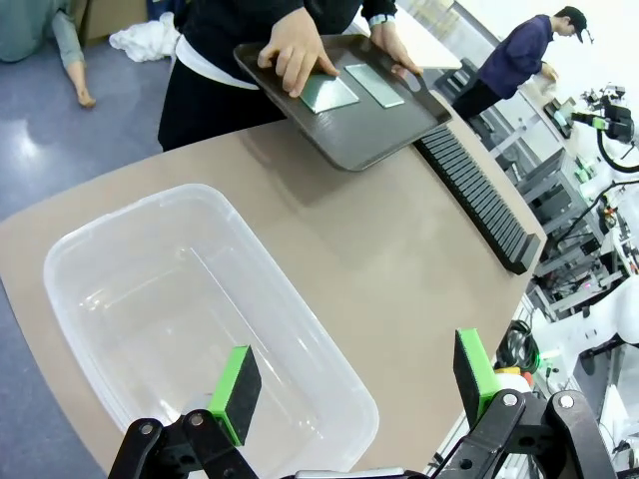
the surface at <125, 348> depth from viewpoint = 0.37 m.
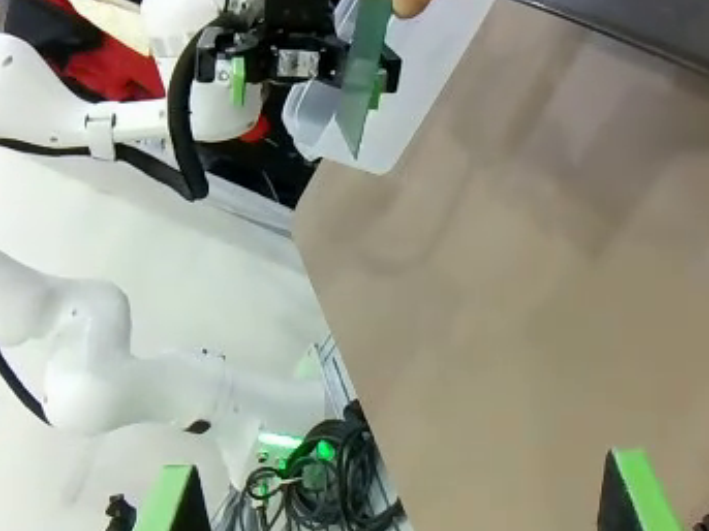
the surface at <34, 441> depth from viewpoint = 2.16 m.
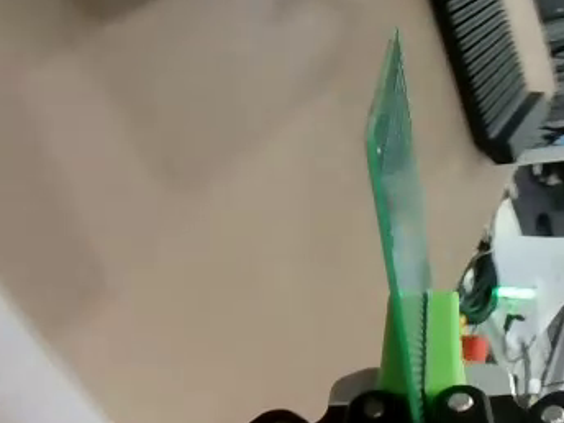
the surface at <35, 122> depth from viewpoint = 0.34 m.
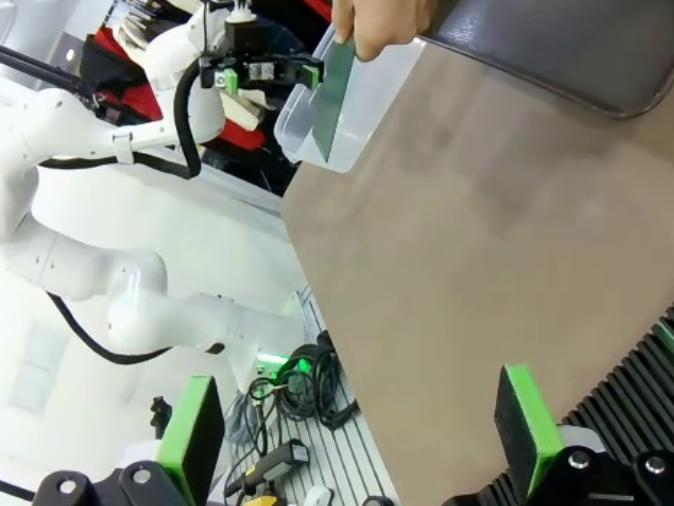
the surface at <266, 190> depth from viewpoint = 2.69 m.
